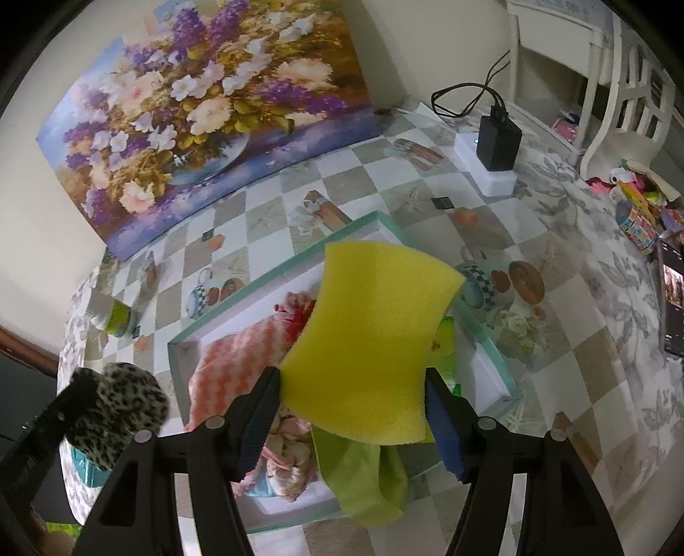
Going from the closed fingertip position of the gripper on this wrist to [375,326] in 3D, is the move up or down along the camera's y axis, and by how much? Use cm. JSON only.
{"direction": "up", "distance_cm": 2.5}

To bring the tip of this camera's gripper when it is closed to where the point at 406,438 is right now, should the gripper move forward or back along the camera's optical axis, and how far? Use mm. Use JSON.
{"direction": "back", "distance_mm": 28}

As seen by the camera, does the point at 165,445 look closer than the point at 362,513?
Yes

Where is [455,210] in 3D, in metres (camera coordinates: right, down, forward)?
(0.130, -0.109, 0.284)

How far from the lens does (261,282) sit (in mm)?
271

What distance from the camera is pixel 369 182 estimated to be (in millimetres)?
327

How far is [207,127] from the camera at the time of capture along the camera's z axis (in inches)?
11.90

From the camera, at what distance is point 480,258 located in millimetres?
254

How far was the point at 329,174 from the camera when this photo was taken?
35.3 centimetres

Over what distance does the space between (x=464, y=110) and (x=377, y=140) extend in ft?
0.684

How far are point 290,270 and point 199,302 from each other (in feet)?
0.481

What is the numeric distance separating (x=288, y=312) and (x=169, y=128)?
0.365 metres

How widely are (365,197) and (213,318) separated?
236mm

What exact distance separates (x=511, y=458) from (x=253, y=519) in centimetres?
26.2

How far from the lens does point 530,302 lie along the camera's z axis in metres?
0.223

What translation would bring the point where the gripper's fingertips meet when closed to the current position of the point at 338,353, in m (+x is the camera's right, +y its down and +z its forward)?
(-0.005, -0.013, -0.013)

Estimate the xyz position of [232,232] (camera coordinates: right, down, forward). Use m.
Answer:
(-0.167, -0.100, 0.350)

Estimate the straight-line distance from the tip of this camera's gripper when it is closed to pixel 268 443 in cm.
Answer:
10.8

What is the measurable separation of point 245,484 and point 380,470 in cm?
12.0

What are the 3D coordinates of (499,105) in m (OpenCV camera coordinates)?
(0.169, -0.216, 0.194)

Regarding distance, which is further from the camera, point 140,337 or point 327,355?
point 140,337

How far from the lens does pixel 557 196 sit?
0.867 feet

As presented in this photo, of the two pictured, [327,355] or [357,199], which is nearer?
[327,355]

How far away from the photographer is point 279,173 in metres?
0.389

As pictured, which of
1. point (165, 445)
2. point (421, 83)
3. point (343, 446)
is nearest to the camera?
point (165, 445)

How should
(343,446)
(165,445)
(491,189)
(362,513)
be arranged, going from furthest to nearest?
(491,189)
(343,446)
(362,513)
(165,445)

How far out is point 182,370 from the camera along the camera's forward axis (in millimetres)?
262
